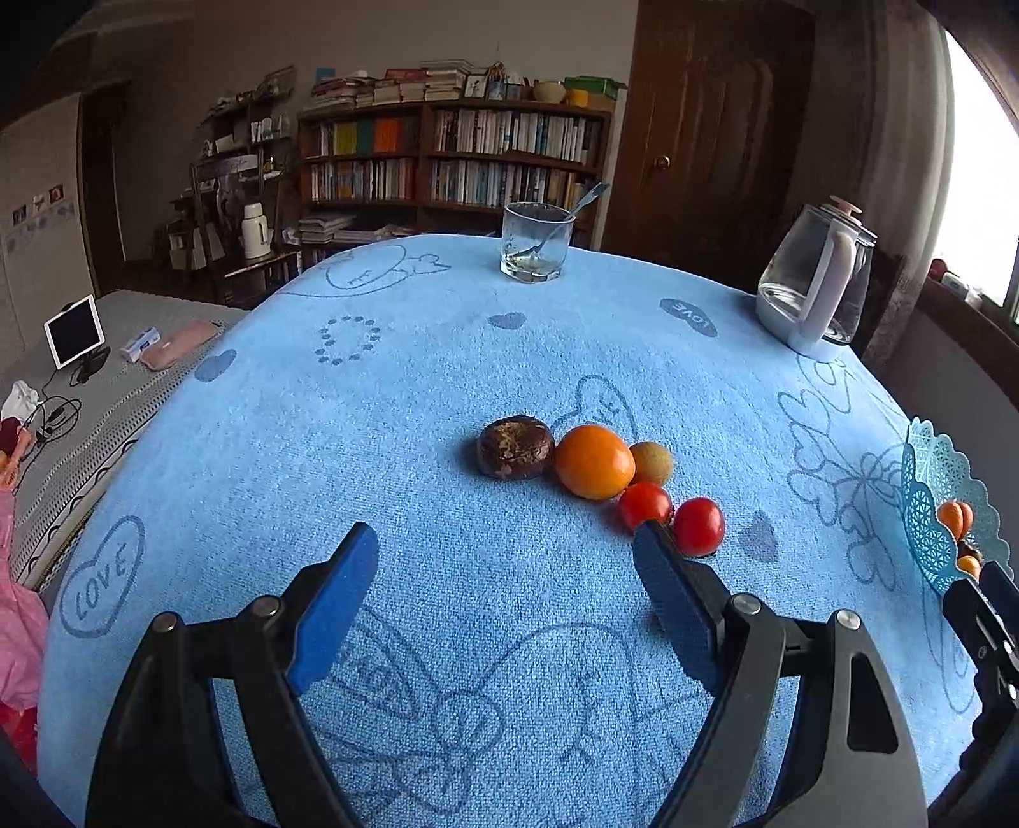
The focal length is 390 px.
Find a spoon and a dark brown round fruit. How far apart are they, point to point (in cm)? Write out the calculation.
Spoon: pixel (599, 188), depth ≈ 31.7 cm
Dark brown round fruit: pixel (514, 446), depth ≈ 19.0 cm
Difference in the image plane ≈ 24.7 cm
Depth difference = 31.7 - 19.0 = 12.7 cm
Distance = sqrt(difference in the image plane^2 + depth difference^2) = sqrt(24.7^2 + 12.7^2) = 27.8 cm
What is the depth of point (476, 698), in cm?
11.9
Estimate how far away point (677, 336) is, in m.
0.34
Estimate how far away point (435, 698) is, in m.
0.12
